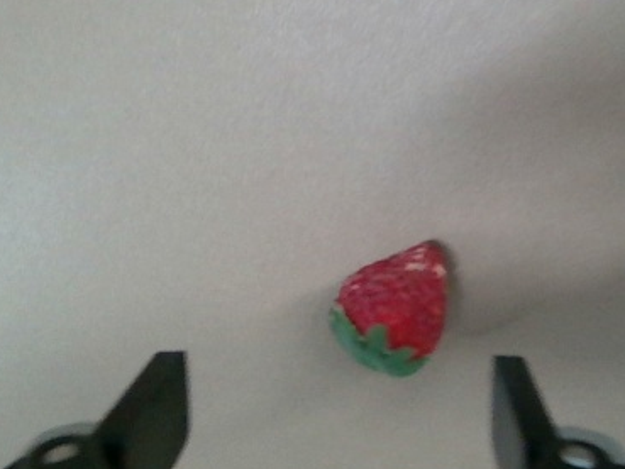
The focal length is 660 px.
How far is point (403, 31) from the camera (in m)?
0.19
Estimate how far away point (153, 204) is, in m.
0.22
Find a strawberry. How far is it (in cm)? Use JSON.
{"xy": [395, 310], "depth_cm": 18.2}
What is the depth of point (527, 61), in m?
0.18
